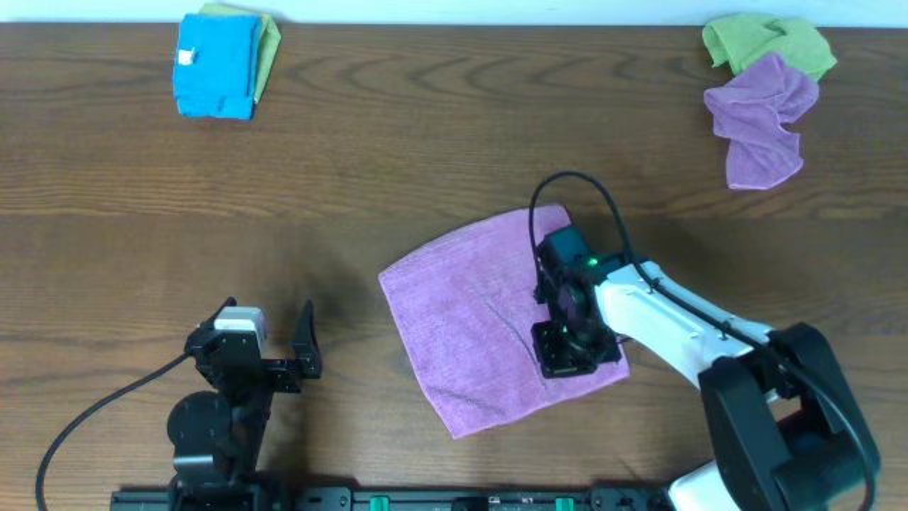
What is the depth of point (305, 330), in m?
0.711
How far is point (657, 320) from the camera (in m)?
0.547
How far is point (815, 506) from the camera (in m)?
0.446
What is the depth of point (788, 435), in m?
0.462
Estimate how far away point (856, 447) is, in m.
0.449
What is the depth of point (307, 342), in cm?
69.4
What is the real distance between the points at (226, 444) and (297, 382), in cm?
13.2
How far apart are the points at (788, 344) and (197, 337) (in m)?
0.567
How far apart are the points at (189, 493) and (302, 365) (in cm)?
16.7
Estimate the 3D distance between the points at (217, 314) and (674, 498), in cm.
53.0
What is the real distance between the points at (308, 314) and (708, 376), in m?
0.443
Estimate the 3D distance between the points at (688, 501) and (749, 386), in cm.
25.3
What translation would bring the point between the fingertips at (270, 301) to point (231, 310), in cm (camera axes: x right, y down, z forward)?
-4.5, 1.0, 0.0
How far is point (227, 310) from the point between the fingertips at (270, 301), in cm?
4.8
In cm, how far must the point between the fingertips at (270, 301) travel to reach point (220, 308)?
5.6
